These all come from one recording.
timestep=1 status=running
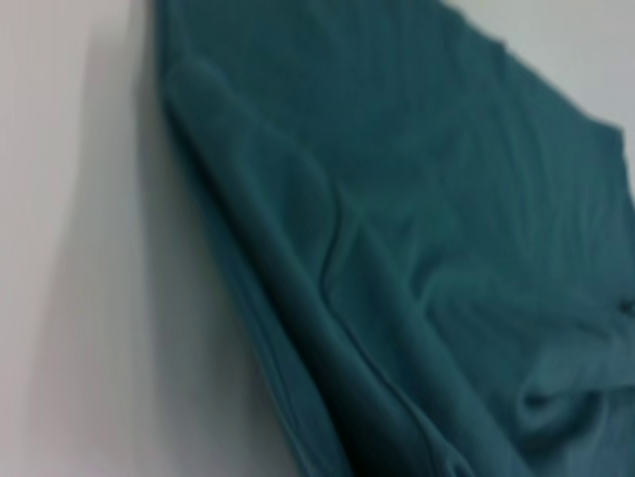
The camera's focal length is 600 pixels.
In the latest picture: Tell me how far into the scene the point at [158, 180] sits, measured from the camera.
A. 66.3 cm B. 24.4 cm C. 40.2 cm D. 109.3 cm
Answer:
B. 24.4 cm
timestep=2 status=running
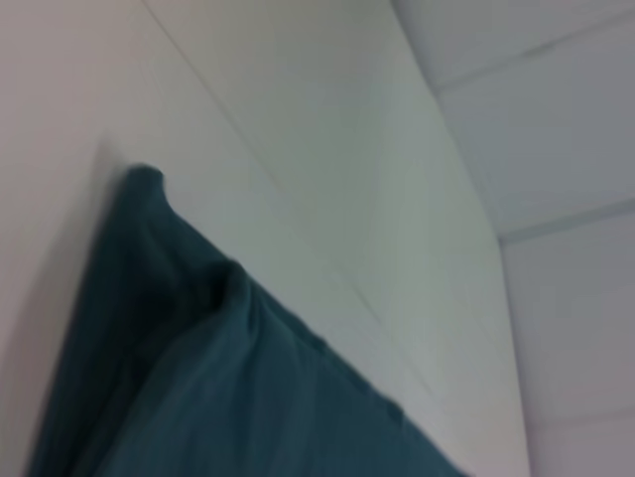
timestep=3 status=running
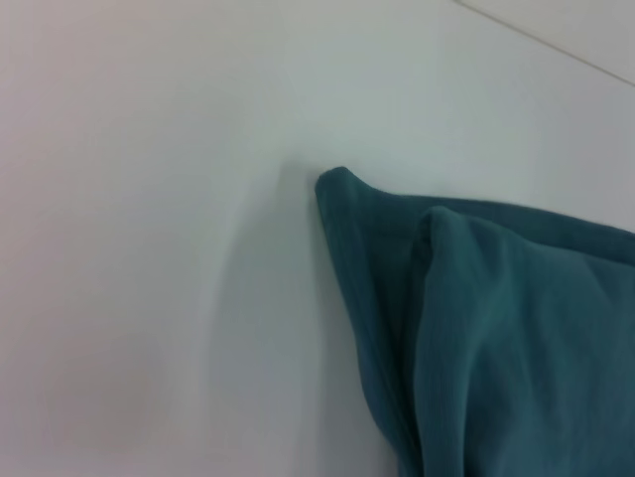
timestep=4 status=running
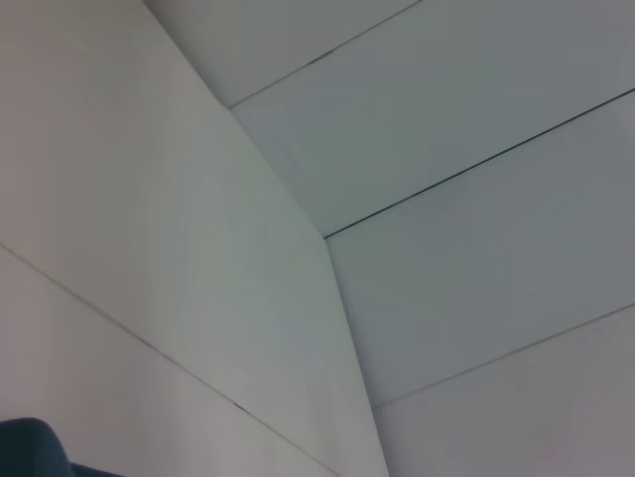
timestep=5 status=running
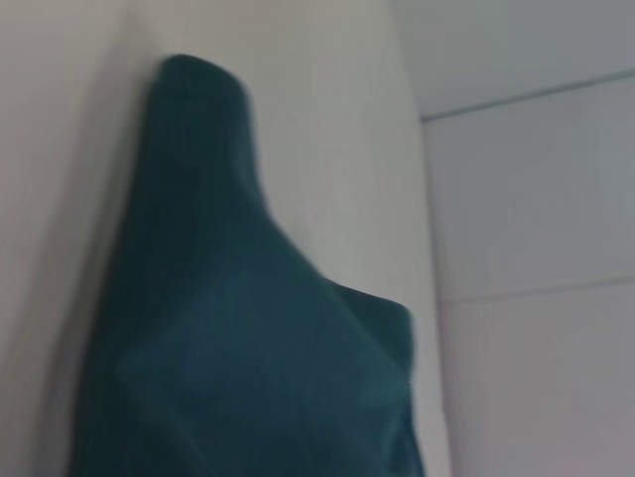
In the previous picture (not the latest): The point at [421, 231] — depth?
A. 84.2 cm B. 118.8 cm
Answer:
B. 118.8 cm
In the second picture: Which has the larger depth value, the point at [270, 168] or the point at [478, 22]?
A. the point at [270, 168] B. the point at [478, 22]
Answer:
B. the point at [478, 22]
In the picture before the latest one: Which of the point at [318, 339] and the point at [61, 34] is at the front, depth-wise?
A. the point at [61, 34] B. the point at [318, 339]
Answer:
A. the point at [61, 34]
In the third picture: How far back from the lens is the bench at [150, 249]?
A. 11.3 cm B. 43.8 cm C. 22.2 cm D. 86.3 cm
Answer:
C. 22.2 cm
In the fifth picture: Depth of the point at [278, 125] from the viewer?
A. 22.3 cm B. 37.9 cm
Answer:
B. 37.9 cm
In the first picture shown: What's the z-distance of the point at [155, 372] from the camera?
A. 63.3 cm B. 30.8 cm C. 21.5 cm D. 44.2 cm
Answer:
C. 21.5 cm
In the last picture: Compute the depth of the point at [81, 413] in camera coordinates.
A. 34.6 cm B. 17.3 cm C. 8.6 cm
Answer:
B. 17.3 cm
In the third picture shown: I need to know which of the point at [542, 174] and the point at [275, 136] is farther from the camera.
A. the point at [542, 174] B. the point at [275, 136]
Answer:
A. the point at [542, 174]
